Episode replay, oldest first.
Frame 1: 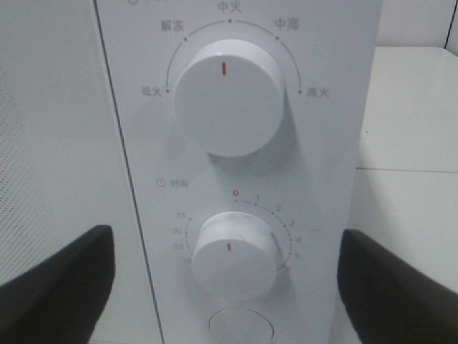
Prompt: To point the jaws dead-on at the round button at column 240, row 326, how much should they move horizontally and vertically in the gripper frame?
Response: 7 millimetres right, then 79 millimetres down

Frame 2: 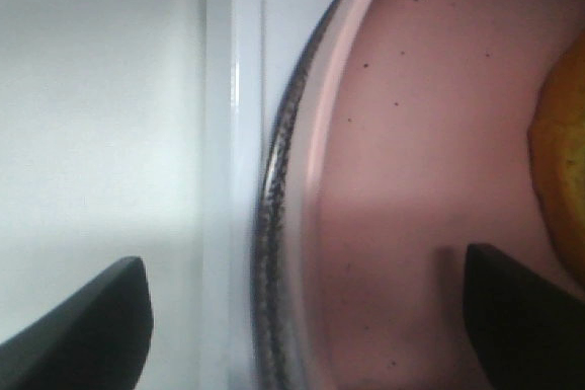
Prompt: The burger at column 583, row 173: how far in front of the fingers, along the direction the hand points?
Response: about 23 millimetres

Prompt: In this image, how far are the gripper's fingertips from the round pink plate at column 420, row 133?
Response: about 54 millimetres

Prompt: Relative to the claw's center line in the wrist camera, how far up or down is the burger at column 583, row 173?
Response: 18 millimetres up

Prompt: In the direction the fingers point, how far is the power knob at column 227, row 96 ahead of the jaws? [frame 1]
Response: about 11 millimetres

